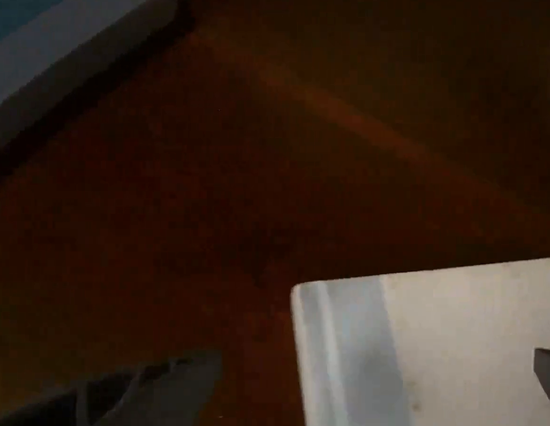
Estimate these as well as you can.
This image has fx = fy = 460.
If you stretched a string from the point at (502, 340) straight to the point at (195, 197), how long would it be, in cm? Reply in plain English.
The point at (502, 340) and the point at (195, 197) sit about 16 cm from each other.
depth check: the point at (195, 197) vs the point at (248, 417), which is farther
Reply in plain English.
Looking at the point at (195, 197) and the point at (248, 417), the one further back is the point at (195, 197).
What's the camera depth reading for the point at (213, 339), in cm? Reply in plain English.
The depth at the point at (213, 339) is 20 cm.
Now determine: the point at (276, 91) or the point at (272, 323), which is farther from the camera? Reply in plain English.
Comparing how far the point at (276, 91) and the point at (272, 323) are from the camera, the farther is the point at (276, 91).
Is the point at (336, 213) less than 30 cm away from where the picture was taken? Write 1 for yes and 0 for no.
1
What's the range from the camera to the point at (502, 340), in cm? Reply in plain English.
From the viewpoint of this photo, the point at (502, 340) is 18 cm away.
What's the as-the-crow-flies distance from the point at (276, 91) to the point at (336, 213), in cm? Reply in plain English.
Between the point at (276, 91) and the point at (336, 213), the distance is 9 cm.
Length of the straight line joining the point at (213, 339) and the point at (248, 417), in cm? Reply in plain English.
The straight-line distance between the point at (213, 339) and the point at (248, 417) is 4 cm.
